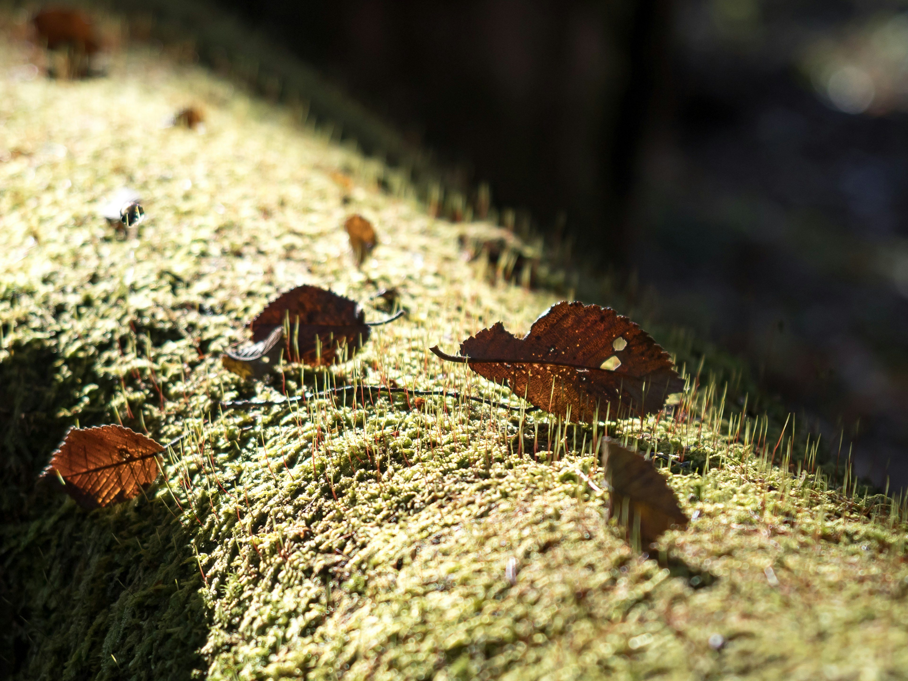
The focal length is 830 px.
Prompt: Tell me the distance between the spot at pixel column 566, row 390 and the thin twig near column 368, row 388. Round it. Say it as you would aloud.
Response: five centimetres

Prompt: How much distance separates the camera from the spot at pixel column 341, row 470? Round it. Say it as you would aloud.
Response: nineteen centimetres

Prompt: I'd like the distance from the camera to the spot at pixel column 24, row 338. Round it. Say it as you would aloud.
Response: twenty-three centimetres

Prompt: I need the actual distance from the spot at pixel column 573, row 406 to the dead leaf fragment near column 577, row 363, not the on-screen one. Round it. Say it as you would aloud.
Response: one centimetre

